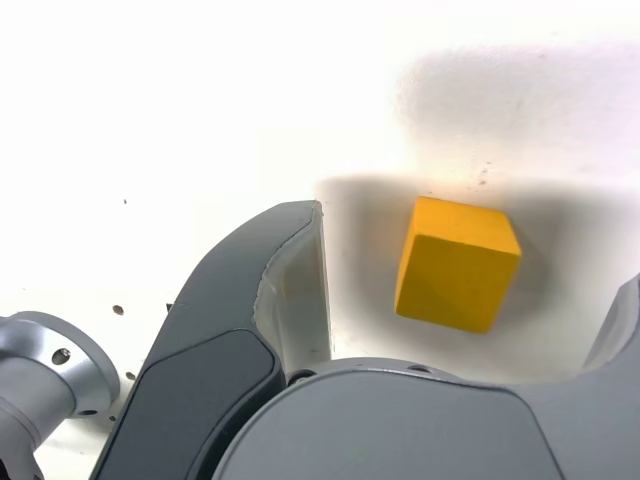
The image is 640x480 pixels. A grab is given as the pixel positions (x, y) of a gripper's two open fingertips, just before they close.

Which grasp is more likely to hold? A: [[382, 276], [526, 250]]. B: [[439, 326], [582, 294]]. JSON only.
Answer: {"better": "A", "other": "slips"}

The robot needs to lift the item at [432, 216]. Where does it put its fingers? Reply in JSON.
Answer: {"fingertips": [[368, 239], [527, 277]]}

